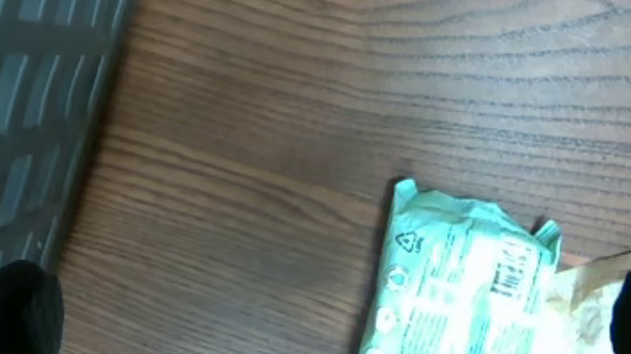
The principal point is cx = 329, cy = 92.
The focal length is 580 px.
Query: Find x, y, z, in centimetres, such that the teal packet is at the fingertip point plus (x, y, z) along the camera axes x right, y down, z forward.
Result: 6.2, 4.5, 16.2
